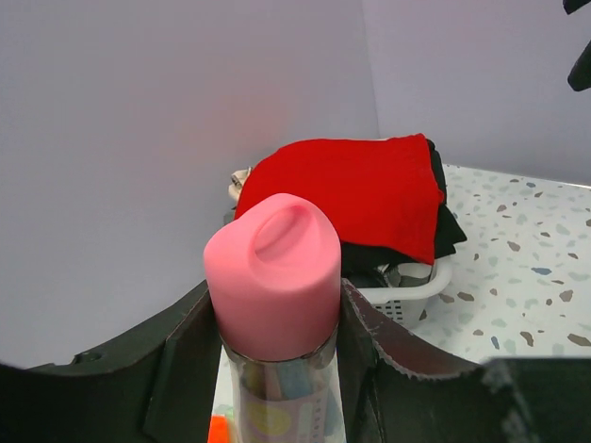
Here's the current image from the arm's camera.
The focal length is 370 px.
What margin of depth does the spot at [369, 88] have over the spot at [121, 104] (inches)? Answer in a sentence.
Seen from the camera, the spot at [369, 88] lies further off than the spot at [121, 104] by about 13.7 inches.
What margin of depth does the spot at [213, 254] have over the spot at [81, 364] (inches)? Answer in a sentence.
Seen from the camera, the spot at [213, 254] lies further off than the spot at [81, 364] by about 1.4 inches.
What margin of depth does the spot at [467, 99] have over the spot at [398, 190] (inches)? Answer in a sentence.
Seen from the camera, the spot at [467, 99] lies further off than the spot at [398, 190] by about 11.2 inches.
